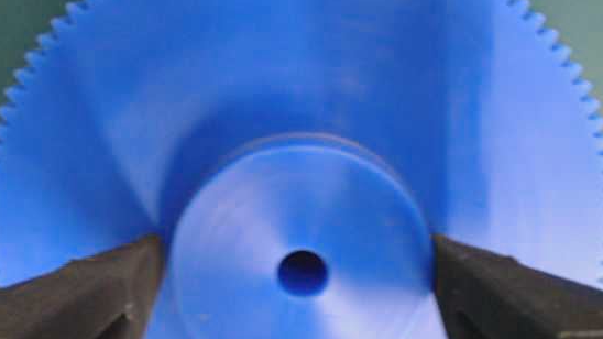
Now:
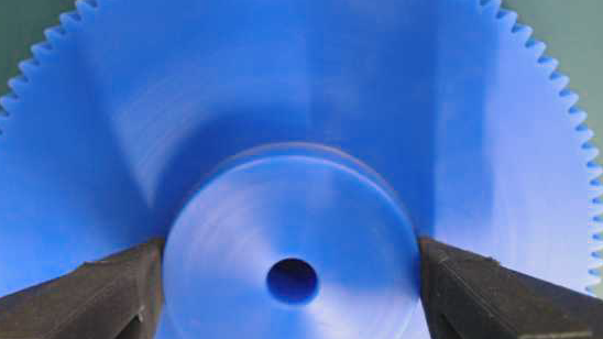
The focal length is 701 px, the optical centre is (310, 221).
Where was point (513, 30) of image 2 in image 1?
[524, 17]
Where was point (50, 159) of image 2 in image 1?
[46, 169]
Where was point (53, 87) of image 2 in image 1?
[46, 95]
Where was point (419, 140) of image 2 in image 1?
[428, 136]
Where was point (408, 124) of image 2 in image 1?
[416, 121]
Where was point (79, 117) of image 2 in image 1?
[75, 125]
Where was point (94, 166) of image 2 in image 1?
[92, 175]
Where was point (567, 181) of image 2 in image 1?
[583, 173]
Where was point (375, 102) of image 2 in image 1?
[381, 99]
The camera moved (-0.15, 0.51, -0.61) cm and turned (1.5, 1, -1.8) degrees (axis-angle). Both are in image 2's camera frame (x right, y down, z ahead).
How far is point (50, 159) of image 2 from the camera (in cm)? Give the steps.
Match in image 1: (46, 169)
Lens distortion: small
Without the rotation = (46, 169) rotated by (-1.5, -1, 1.8) degrees = (34, 179)
Disparity in y = 179 − 159 = 20 px
Pixels from centre = 179 − 221 = -42 px
Depth = (focal length × move down − pixels from centre × move ahead) ÷ disparity = (701 × 0.51 − (-42) × (-0.61)) ÷ 20 = (357.51 − 25.62) ÷ 20 = 331.89 ÷ 20 = 16.6 cm
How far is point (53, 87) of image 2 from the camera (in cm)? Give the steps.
Match in image 1: (46, 95)
Lens distortion: small
Without the rotation = (46, 95) rotated by (-1.5, -1, 1.8) degrees = (37, 105)
Disparity in y = 105 − 87 = 18 px
Pixels from centre = 105 − 221 = -116 px
Depth = (focal length × move down − pixels from centre × move ahead) ÷ disparity = (701 × 0.51 − (-116) × (-0.61)) ÷ 18 = (357.51 − 70.76) ÷ 18 = 286.75 ÷ 18 = 15.9 cm
